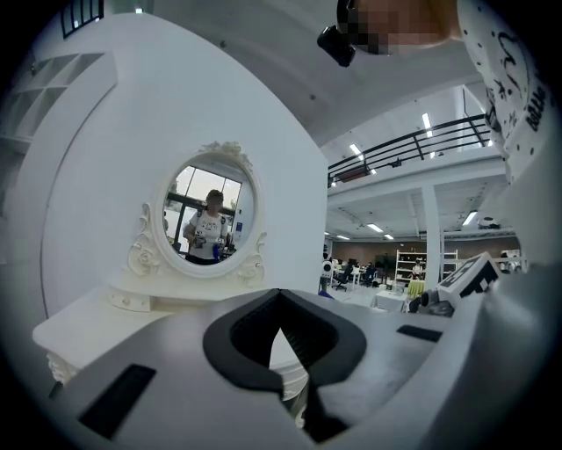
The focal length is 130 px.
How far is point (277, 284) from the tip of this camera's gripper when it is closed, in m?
0.721

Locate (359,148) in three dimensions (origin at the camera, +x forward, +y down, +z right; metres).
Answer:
(3.774, -2.617, 2.702)

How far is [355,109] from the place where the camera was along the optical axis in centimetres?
269.5

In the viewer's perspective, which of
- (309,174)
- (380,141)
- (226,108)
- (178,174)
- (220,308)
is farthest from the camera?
(380,141)

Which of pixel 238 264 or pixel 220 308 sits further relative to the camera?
pixel 238 264

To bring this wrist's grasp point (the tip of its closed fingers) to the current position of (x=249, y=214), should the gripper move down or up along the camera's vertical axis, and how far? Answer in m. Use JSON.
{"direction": "up", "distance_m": 0.109}

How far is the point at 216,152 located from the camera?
1.959 feet

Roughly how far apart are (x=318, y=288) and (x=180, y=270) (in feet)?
3.223

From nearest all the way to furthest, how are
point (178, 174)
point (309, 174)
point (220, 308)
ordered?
point (220, 308) → point (178, 174) → point (309, 174)

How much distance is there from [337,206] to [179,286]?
3.767m

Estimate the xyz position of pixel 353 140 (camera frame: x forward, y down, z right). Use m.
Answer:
(3.674, -2.827, 2.441)

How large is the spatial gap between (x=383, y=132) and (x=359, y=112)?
96.3 cm

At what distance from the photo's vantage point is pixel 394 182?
212.3 cm

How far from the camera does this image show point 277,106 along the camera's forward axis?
907mm

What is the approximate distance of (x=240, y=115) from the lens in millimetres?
692

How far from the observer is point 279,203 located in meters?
0.828

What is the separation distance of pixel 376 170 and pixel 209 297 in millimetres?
3972

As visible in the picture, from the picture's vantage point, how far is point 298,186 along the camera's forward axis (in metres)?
0.953

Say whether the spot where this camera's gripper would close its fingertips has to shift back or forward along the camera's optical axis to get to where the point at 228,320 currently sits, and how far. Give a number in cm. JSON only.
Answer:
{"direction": "back", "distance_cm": 4.7}

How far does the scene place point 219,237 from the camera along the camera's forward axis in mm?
639

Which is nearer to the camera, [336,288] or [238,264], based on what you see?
[238,264]

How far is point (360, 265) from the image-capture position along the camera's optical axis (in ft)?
17.581

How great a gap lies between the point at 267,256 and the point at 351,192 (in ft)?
9.984

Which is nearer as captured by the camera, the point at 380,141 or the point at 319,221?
the point at 319,221

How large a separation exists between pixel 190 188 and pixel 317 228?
3.009 ft

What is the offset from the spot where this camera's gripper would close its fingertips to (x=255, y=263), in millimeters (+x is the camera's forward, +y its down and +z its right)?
(580, 152, -137)

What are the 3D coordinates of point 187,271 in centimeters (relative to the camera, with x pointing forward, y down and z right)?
(49.1, 20.0, -39.9)
